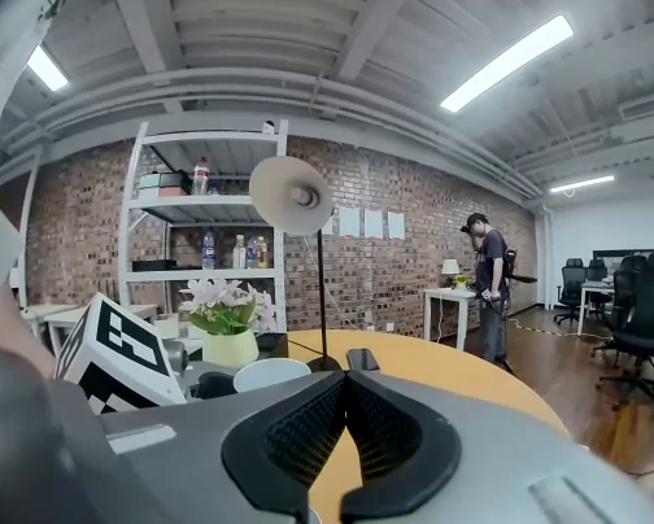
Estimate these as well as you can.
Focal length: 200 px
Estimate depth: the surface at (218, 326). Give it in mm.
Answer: About 375 mm.
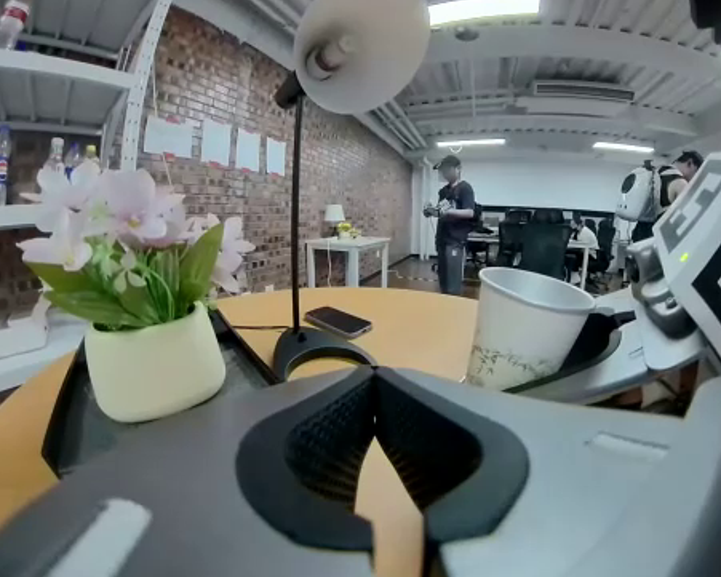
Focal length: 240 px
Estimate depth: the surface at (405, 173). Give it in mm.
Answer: About 4650 mm.
